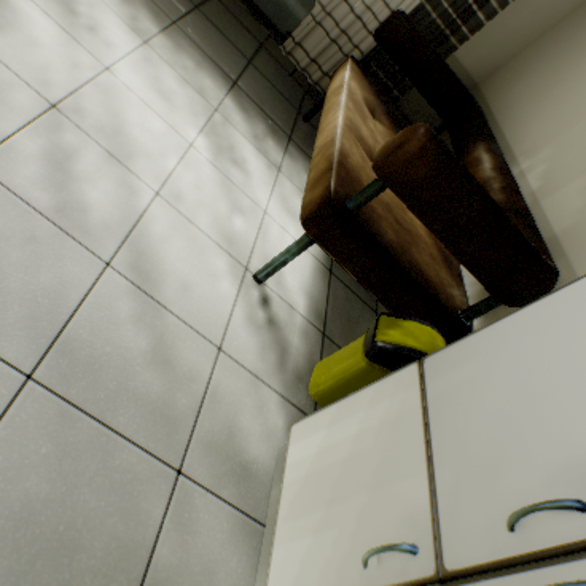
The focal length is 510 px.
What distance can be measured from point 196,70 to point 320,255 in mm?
1306

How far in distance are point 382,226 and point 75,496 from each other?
4.89 feet

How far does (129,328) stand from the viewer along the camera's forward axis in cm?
161

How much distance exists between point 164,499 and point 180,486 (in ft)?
0.22

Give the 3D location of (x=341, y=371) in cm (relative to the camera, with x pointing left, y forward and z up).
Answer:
(-19, 202, -31)

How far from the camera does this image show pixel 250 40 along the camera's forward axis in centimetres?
385

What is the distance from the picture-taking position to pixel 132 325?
5.34 feet

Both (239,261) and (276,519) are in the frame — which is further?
(239,261)

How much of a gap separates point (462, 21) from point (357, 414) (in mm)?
3263

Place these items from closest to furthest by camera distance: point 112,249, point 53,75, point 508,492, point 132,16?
point 508,492, point 112,249, point 53,75, point 132,16

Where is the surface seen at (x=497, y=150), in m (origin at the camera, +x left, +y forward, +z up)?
(-1.16, 2.94, 0.82)

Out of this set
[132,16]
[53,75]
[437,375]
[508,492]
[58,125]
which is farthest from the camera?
[132,16]

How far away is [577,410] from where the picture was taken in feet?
3.46

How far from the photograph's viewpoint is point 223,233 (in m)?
2.27

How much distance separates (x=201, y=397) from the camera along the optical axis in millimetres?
1689

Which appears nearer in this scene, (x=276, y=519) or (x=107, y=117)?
(x=276, y=519)

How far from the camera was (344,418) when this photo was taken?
1.58m

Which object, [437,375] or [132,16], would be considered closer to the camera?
[437,375]

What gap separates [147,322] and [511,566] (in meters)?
1.20

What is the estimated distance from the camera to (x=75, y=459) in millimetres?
1280

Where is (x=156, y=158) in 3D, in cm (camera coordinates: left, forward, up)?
(60, 219, 59)

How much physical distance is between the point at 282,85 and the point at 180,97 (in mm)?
1451

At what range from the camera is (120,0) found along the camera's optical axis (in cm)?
268
